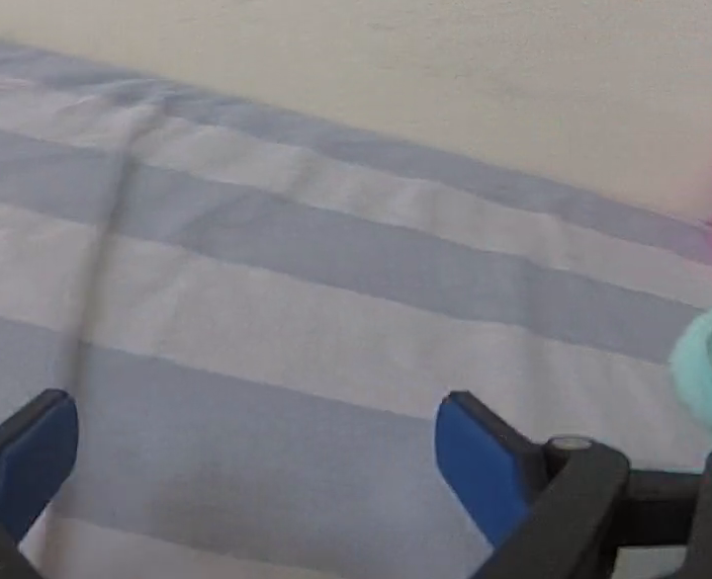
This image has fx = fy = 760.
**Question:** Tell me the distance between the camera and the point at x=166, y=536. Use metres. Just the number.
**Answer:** 0.166

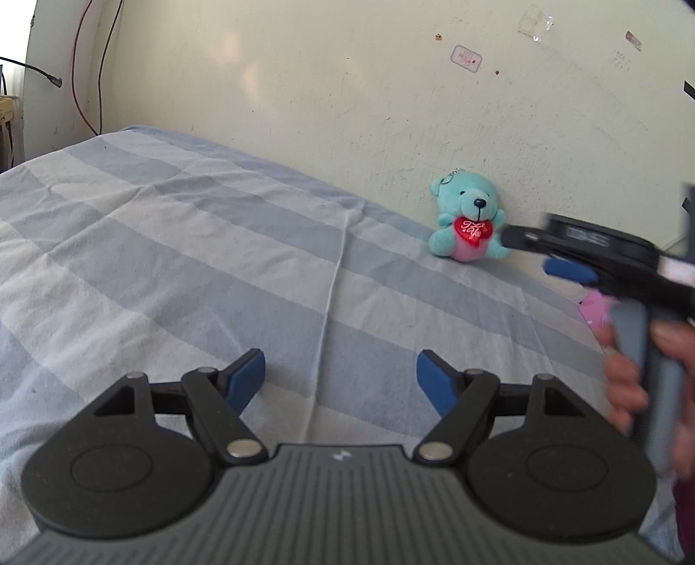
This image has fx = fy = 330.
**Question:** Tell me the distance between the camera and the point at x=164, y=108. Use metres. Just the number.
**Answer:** 0.379

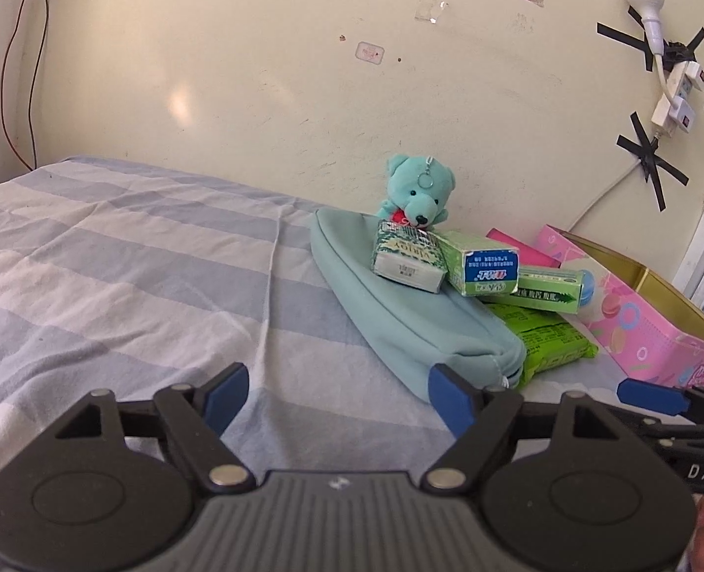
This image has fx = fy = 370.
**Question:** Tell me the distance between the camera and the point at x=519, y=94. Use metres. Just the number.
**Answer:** 0.423

